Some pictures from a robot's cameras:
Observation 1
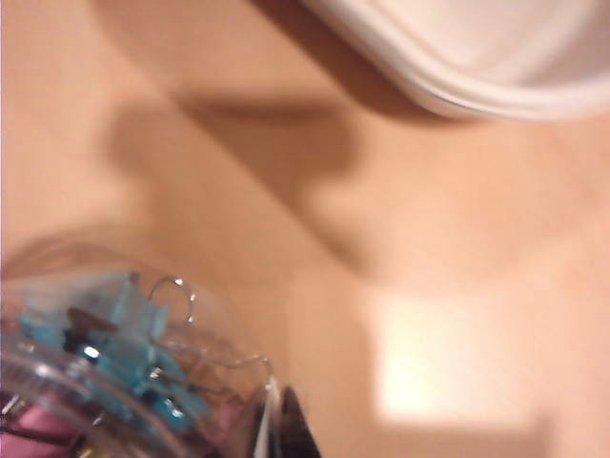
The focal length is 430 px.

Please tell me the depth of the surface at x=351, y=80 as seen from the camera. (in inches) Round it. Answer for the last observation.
6 inches
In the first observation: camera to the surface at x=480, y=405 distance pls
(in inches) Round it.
5 inches
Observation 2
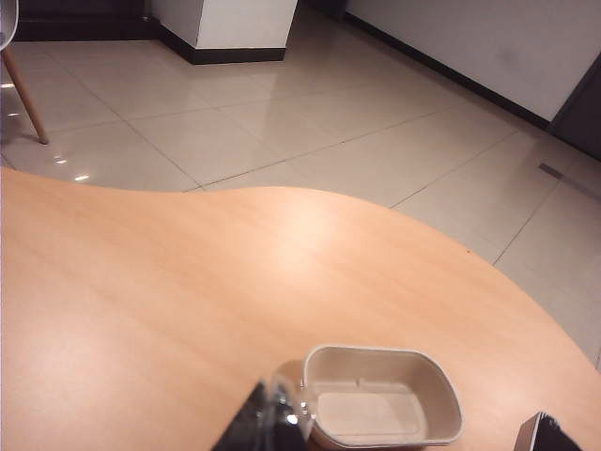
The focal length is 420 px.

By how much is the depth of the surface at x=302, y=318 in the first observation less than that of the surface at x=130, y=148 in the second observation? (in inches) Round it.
80 inches
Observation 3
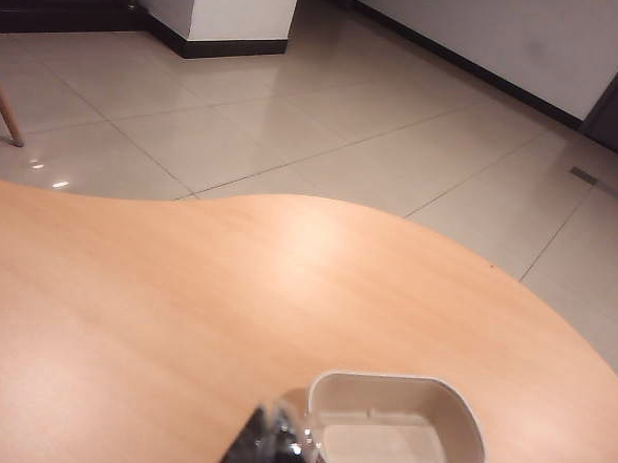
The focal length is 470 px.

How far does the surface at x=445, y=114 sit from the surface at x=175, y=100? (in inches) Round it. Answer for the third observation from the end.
4 inches
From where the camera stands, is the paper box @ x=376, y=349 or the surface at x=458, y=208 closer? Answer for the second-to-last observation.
the paper box @ x=376, y=349
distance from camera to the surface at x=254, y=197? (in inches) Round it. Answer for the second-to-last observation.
30 inches
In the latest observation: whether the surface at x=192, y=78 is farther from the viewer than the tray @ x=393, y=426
yes
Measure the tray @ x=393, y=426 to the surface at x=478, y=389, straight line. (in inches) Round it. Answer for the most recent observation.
5 inches
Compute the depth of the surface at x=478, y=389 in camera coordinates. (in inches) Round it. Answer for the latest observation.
23 inches
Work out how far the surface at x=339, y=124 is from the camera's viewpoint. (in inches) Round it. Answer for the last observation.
121 inches
